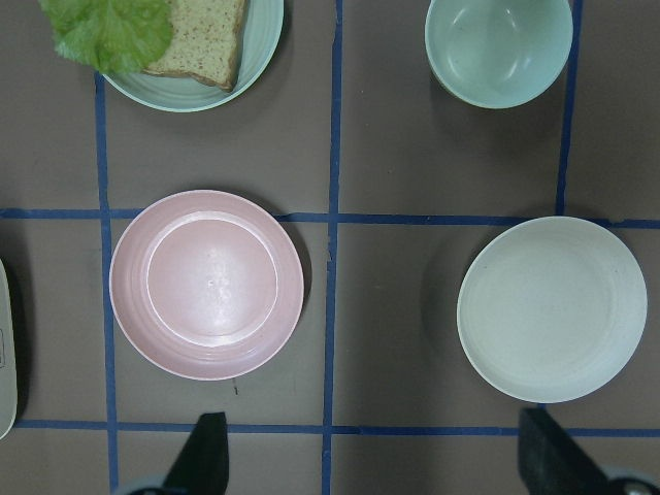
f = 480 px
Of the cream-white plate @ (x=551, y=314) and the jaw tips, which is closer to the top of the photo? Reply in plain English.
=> The cream-white plate @ (x=551, y=314) is closer to the top edge than the jaw tips.
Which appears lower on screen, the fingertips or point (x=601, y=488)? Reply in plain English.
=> In the photo, point (x=601, y=488) appears lower than the fingertips.
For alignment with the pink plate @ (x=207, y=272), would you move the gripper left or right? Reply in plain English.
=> Left!
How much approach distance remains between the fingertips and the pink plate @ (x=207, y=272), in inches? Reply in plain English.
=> Roughly 14.0 inches.
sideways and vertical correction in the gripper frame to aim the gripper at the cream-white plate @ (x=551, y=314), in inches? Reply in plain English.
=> Move the gripper 8.7 inches right and 2.1 inches down.
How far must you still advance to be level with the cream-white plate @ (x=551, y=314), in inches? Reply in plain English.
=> 14.1 inches forward.
